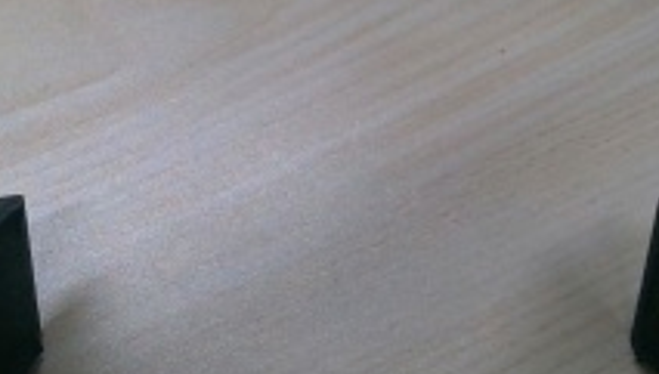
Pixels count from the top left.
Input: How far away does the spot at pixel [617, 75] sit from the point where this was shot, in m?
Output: Roughly 0.122 m
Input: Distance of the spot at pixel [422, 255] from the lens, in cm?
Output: Roughly 10.3 cm
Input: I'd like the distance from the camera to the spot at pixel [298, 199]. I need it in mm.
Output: Roughly 105 mm
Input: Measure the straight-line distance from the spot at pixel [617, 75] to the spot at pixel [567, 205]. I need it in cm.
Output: Roughly 2.9 cm
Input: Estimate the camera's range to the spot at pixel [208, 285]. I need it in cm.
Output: Roughly 9.8 cm
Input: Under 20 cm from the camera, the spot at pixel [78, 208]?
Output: Yes
